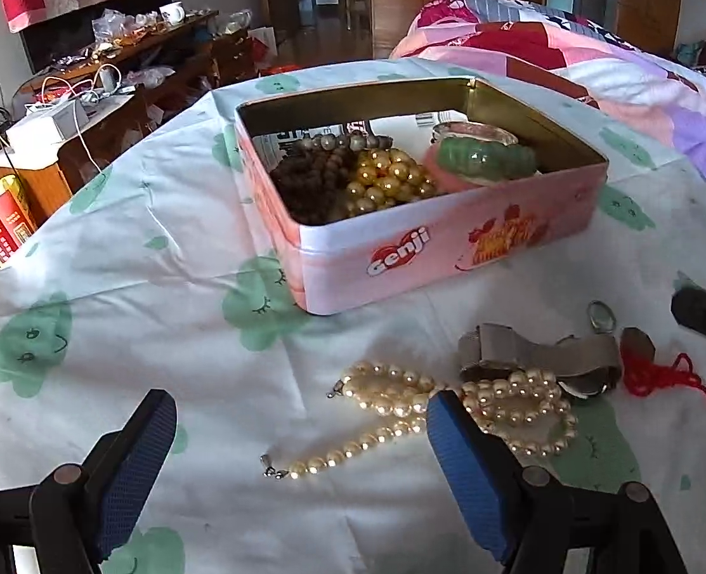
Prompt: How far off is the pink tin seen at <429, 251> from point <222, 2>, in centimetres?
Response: 267.8 cm

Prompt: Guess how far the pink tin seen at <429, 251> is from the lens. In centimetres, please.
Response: 16.6 cm

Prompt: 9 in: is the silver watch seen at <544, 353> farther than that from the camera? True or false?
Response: false

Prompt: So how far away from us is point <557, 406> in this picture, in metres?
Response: 0.136 m

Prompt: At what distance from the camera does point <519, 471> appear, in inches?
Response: 3.0 in

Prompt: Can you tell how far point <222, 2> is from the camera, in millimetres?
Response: 1935 mm

